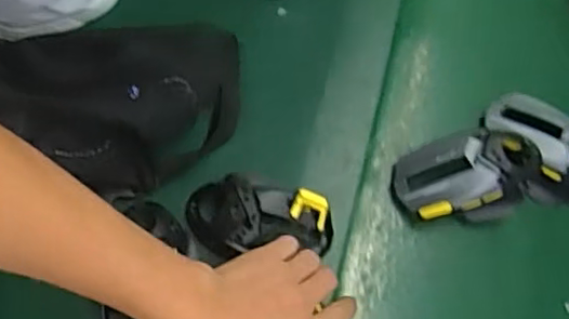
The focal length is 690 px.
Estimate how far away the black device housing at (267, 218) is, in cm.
56.8
